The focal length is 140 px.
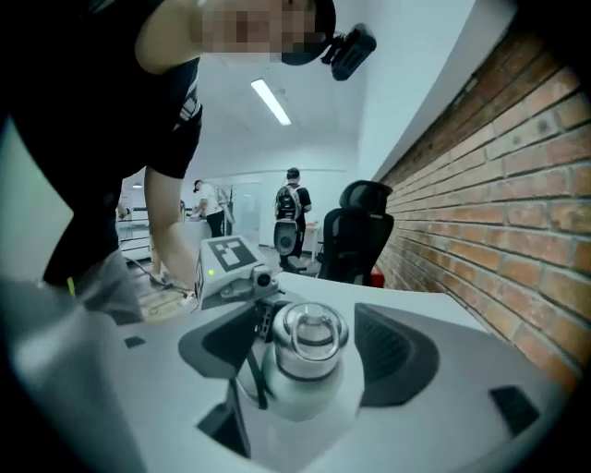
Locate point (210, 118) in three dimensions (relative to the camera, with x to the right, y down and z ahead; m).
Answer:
(-2.082, -2.726, 2.323)

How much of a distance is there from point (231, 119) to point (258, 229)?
9.263 ft

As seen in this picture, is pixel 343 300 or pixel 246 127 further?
pixel 246 127

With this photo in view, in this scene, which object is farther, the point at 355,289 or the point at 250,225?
the point at 250,225

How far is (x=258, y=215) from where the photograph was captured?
3.650m

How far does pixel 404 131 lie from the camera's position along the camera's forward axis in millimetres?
484

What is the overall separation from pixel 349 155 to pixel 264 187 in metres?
2.185

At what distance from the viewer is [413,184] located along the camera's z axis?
26.48 inches

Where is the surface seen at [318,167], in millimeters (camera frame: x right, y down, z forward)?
(402, -1568, 2974)

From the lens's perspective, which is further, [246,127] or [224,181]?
[224,181]

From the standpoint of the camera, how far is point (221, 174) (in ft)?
11.699

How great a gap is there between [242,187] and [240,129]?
1.550m

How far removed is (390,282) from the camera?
34.94 inches

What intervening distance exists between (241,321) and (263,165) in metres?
3.869

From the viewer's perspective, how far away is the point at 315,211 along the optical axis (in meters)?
3.095

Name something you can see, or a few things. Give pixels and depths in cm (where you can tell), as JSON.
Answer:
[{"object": "lid", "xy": [309, 337]}, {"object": "black office chair", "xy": [361, 231], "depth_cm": 67.5}]

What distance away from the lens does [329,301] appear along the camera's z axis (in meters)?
0.323

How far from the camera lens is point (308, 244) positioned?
117.14 inches
